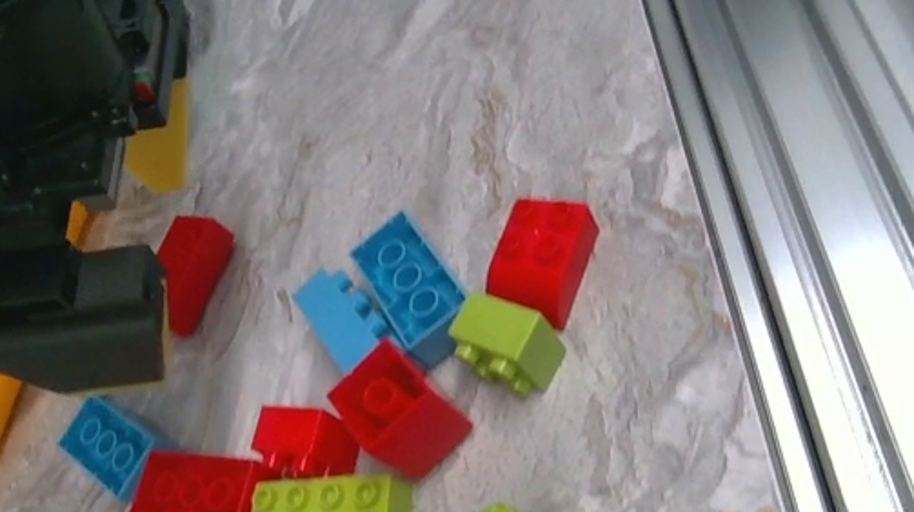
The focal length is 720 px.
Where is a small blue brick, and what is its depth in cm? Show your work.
Pixel: (418, 295)
Opposite edges: (385, 312), (445, 268)
Size in pixels = sqrt((445 - 385)^2 + (312 - 268)^2) = 74 px
Actual size: about 3.1 cm
Distance = focal length * actual size / size in pixels = 720 * 3.1 / 74 = 30.2 cm
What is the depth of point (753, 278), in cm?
25.4
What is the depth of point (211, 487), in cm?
29.9
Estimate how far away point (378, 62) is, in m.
0.408
